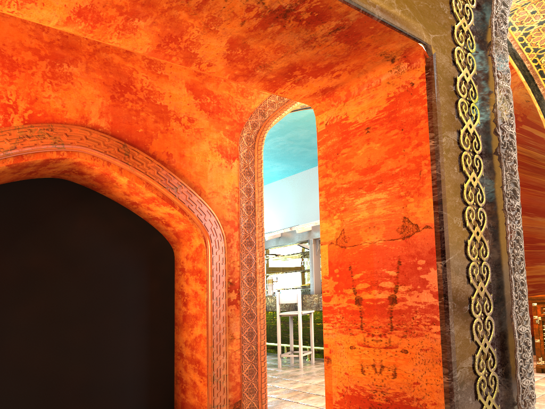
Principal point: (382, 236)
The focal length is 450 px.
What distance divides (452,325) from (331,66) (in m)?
1.76

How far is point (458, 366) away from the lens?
100 inches

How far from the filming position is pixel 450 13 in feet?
9.47

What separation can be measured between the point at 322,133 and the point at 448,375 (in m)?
1.96

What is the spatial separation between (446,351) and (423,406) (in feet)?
1.22

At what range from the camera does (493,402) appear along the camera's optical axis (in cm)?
274

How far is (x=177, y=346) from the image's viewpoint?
5.25 m

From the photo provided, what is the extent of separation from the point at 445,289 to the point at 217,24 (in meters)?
1.87

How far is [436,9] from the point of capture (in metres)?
2.77

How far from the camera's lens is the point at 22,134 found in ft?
12.5

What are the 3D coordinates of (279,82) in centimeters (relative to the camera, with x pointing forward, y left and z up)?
(303, 70, 103)

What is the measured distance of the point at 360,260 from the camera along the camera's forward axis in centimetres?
304

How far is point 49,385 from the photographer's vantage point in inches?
174

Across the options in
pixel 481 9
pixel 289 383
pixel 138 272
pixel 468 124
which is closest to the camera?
pixel 468 124

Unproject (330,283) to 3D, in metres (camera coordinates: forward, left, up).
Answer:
(3.25, 0.36, -0.33)

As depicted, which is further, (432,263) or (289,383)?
(289,383)

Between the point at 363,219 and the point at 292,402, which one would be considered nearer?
the point at 363,219

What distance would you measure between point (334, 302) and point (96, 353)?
3.14 meters

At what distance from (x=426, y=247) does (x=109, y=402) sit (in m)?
4.12

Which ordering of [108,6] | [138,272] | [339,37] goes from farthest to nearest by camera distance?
1. [138,272]
2. [339,37]
3. [108,6]

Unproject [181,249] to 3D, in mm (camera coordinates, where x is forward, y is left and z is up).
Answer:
(5256, 2317, -145)

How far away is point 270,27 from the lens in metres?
2.40

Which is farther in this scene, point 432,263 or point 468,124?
point 468,124
